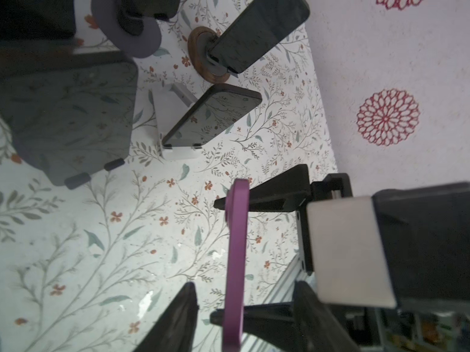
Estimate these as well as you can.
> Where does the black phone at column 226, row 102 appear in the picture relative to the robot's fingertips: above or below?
above
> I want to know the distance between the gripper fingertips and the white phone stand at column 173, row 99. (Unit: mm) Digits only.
297
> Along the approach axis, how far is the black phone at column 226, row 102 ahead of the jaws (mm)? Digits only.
166
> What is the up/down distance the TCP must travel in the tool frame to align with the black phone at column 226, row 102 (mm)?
up: 58
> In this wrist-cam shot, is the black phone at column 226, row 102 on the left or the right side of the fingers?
left
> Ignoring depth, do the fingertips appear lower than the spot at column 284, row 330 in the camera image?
no
